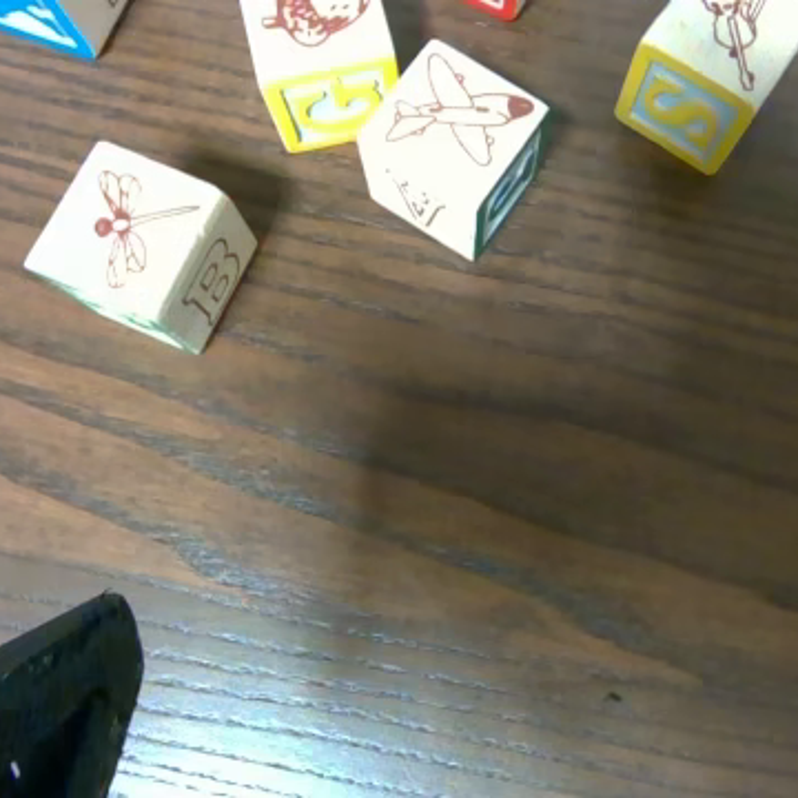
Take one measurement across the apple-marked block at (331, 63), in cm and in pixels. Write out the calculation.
True span ≈ 2.9 cm
Opposite edges: (258, 79), (392, 51)
Span in the image = √((392 − 258)² + (79 − 51)²) = 137 px
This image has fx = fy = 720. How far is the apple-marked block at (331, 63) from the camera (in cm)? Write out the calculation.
Depth = focal length × true span / span in the image = 720 × 2.9 / 137 = 15.2 cm
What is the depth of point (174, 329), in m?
0.150
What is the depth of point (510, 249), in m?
0.177
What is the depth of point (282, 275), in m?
0.173
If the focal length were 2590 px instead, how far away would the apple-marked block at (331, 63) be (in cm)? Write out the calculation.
Depth = focal length × true span / span in the image = 2590 × 2.9 / 137 = 54.8 cm
